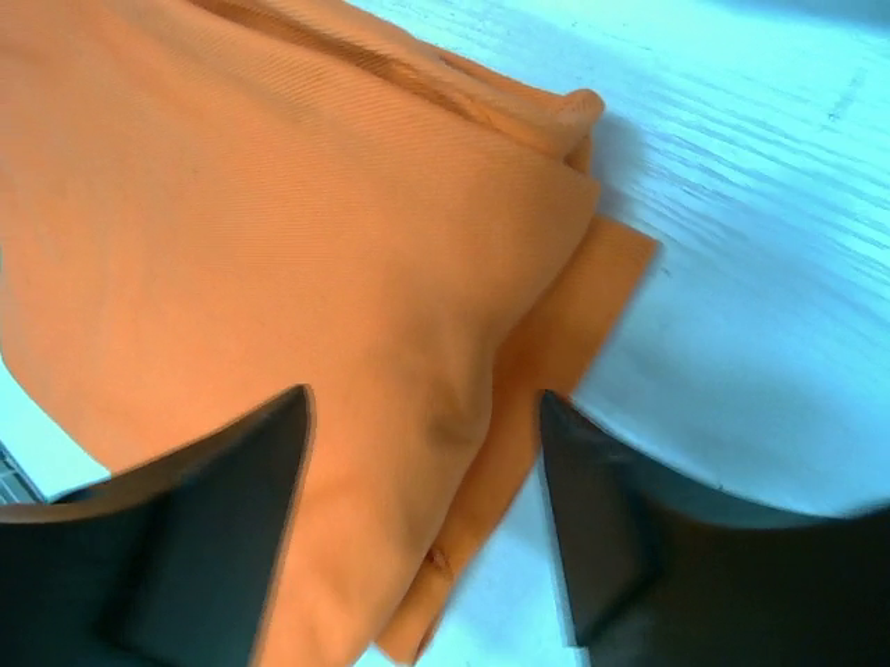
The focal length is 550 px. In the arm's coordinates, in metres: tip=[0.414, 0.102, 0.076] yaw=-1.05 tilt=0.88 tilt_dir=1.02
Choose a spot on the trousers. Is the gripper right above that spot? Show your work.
Trousers: pixel (278, 209)
Spot straight below the gripper: (455, 389)
Error right in the picture ≈ -0.073 m
Error up in the picture ≈ 0.056 m
Picture right, in the arm's axes = (cos(yaw), sin(yaw)) = (cos(-1.05), sin(-1.05)) = (0.498, -0.867)
Picture up, in the arm's axes = (-sin(yaw), cos(yaw)) = (0.867, 0.498)
Move = error right · picture right + error up · picture up = -0.073 · (0.498, -0.867) + 0.056 · (0.867, 0.498) = (0.012, 0.091) m
Target = tip + move = (0.414, 0.102) + (0.012, 0.091) = (0.426, 0.193) m
Length of the move = √(0.012² + 0.091²) = 0.092 m
Lined up (within 0.02 m)? 0.092 ≥ 0.02, so no
